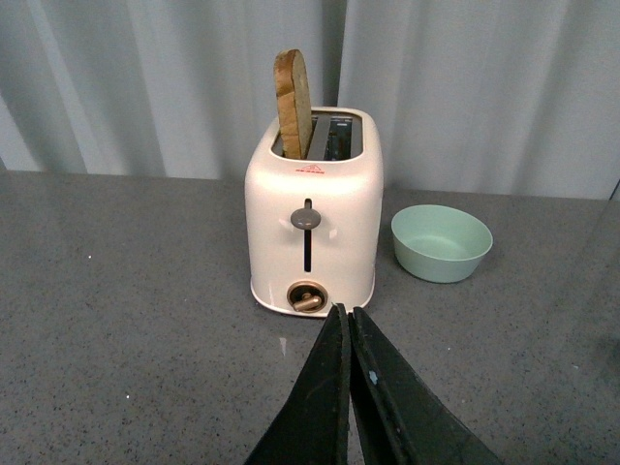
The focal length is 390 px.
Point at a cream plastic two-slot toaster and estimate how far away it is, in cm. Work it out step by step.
Location: (313, 208)
Edge pixels: (246, 212), (380, 212)
Apparent span = 380 − 246 = 134 px
Actual span ≈ 11.9 cm
Depth = focal length × actual span ÷ apparent span = 390 × 11.9 ÷ 134 = 34.6 cm
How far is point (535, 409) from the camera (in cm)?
32.1
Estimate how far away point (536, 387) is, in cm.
33.9
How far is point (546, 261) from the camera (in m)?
0.499
